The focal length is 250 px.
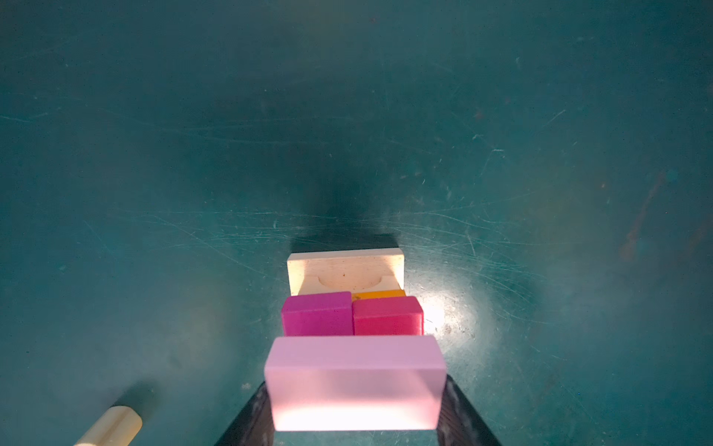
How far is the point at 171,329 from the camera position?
0.613 feet

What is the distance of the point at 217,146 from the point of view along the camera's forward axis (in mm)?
154

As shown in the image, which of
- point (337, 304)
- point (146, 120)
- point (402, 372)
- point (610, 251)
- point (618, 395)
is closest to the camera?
point (402, 372)

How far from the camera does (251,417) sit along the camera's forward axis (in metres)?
0.074

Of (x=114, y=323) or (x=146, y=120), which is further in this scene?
(x=114, y=323)

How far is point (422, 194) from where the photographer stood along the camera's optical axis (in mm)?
164

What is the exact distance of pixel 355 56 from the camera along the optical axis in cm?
14.2

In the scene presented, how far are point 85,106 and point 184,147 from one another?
0.186 ft

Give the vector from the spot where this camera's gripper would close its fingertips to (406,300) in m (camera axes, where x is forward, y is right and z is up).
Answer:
(0.026, 0.027, 0.026)

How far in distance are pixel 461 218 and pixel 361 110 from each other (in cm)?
9.2

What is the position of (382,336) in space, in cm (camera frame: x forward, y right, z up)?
(9.4, 1.2, -3.2)

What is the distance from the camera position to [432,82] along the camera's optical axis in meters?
0.146

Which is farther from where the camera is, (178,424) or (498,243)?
(178,424)

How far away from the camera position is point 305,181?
0.160 m

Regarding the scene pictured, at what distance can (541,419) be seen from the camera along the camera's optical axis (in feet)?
0.711

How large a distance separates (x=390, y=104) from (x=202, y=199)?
13.1 cm

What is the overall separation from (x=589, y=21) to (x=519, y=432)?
28.2cm

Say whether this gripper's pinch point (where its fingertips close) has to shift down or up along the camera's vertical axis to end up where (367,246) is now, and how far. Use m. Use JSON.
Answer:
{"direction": "up", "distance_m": 0.050}

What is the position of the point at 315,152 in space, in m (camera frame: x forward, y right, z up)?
(0.156, -0.023, 0.054)

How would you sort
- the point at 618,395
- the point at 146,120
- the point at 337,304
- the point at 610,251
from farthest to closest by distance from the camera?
the point at 618,395 → the point at 610,251 → the point at 146,120 → the point at 337,304

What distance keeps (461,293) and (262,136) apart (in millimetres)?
168

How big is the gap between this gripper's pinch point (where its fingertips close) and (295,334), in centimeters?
3.2

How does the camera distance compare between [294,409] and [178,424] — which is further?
[178,424]

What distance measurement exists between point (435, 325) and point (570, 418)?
0.508ft

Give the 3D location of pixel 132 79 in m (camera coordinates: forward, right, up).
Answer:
(0.143, -0.125, 0.089)

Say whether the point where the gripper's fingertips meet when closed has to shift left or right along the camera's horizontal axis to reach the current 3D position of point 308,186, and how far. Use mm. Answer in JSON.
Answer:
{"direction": "left", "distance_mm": 27}

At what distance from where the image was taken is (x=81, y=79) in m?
0.143
